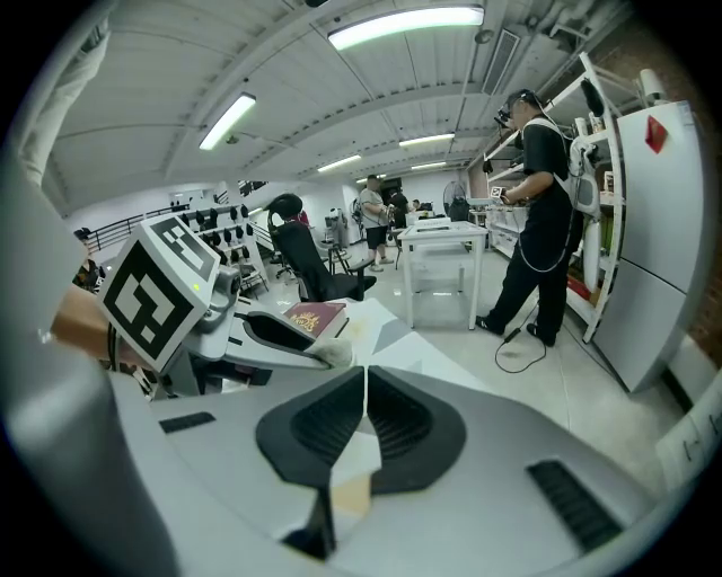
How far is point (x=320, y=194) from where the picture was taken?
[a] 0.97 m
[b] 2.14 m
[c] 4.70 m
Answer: c
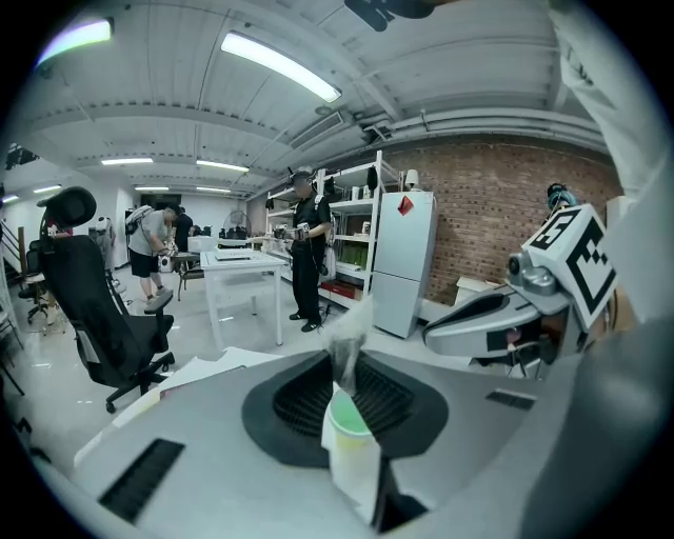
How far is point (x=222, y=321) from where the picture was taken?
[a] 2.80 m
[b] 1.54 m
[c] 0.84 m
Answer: b
